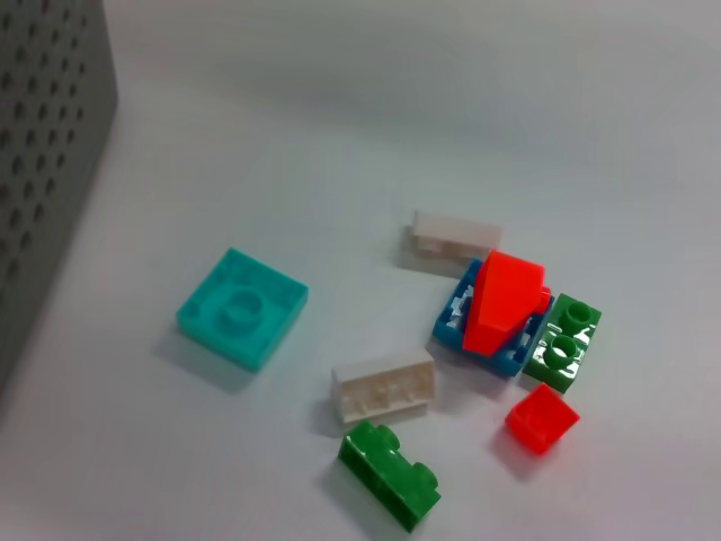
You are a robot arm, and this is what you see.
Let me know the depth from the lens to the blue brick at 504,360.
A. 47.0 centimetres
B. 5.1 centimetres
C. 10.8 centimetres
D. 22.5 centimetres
D
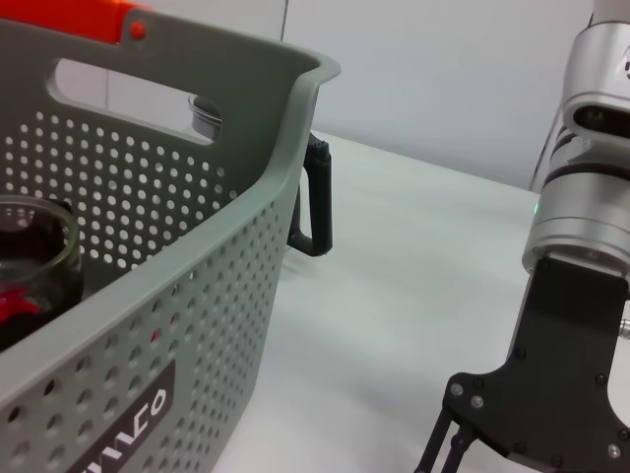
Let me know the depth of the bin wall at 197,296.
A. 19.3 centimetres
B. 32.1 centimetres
A
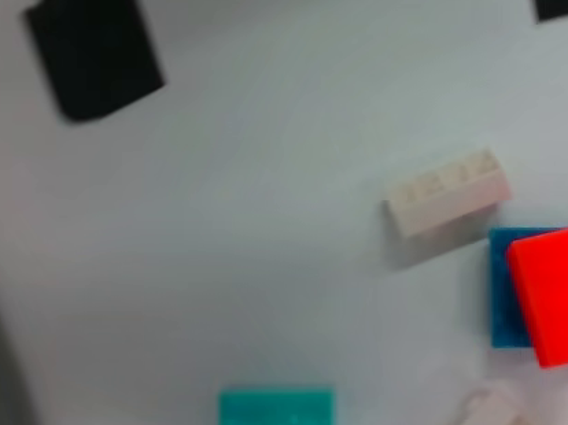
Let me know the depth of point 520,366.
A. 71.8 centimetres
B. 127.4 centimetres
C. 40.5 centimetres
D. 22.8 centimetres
D
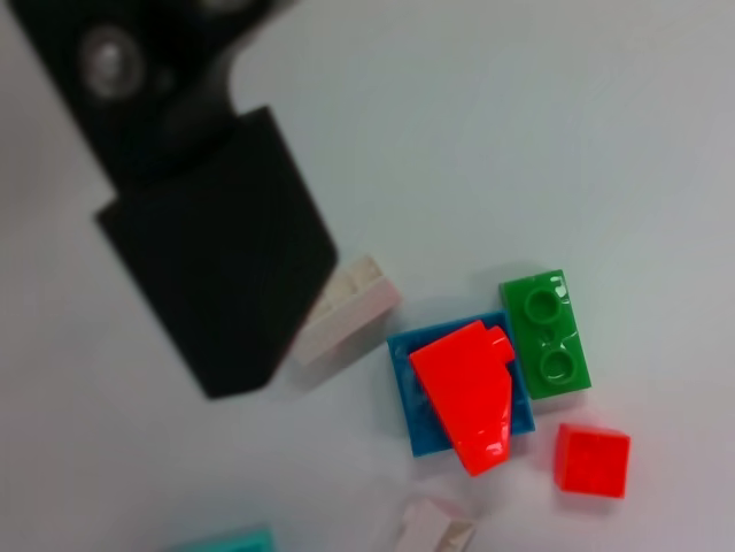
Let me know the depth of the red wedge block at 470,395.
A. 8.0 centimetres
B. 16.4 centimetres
B
